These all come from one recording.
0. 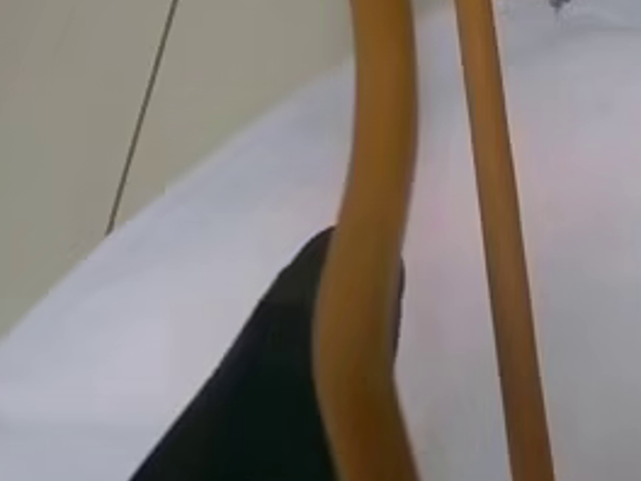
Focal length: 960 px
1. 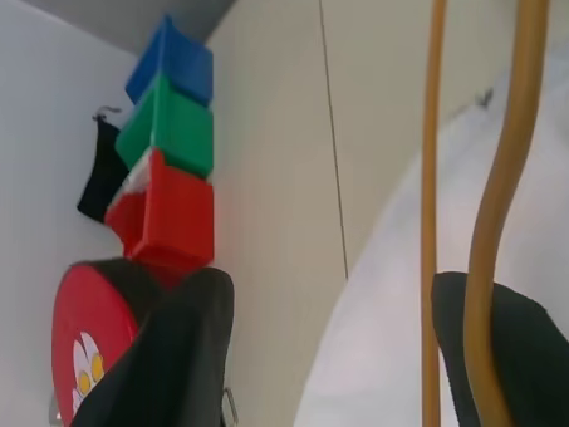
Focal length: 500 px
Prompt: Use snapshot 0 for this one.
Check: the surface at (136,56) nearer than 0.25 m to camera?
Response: no

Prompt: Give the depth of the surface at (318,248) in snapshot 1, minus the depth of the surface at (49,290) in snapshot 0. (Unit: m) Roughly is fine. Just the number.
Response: 0.08

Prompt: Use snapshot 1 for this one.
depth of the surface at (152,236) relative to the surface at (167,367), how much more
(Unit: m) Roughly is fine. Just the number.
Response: 0.41

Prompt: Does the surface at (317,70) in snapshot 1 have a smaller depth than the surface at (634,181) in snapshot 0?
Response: no

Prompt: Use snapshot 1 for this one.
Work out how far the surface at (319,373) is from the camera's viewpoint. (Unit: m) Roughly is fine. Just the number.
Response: 0.31

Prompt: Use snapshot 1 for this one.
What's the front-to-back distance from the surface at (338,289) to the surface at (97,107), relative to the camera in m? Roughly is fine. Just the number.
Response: 0.46

